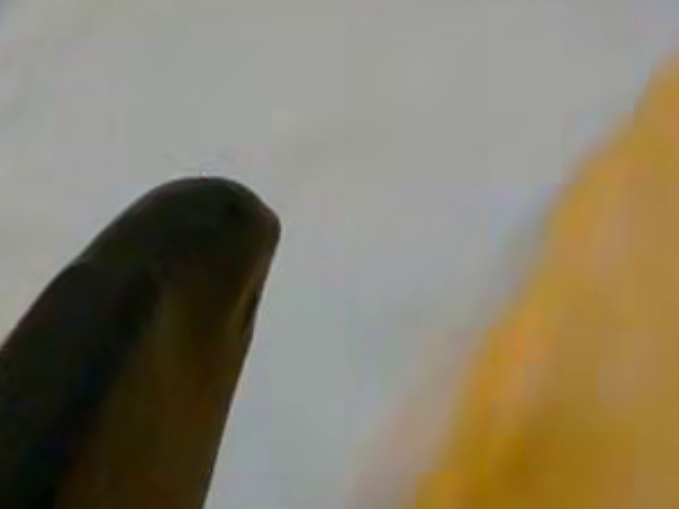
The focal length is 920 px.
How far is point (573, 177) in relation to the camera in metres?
0.214

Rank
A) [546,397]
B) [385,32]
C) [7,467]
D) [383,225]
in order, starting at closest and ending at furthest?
[7,467]
[546,397]
[383,225]
[385,32]

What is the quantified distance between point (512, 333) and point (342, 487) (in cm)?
4.5

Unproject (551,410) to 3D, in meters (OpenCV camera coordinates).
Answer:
(0.041, 0.030, 0.177)

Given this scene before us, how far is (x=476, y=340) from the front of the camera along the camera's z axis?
0.631ft

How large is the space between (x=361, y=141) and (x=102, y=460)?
18.4 cm

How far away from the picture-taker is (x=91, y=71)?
0.311m

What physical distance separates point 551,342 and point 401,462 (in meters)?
0.038

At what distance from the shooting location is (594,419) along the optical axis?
0.569 ft

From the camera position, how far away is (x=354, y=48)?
281mm

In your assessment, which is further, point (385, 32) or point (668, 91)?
point (385, 32)

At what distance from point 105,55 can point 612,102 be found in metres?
0.174

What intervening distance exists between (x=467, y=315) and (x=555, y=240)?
2.6 centimetres

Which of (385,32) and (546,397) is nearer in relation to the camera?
(546,397)

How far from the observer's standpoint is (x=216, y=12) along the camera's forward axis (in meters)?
0.319

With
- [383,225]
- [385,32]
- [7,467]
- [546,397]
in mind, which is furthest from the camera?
[385,32]

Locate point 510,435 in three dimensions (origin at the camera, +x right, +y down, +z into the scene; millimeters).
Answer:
(33, 35, 178)

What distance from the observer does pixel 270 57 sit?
0.290m

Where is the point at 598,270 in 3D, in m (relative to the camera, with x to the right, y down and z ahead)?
(0.056, 0.004, 0.192)

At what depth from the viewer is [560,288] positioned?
0.193m

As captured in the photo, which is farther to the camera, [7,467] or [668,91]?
[668,91]

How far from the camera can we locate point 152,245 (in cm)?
8.4

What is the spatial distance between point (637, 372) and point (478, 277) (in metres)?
0.042
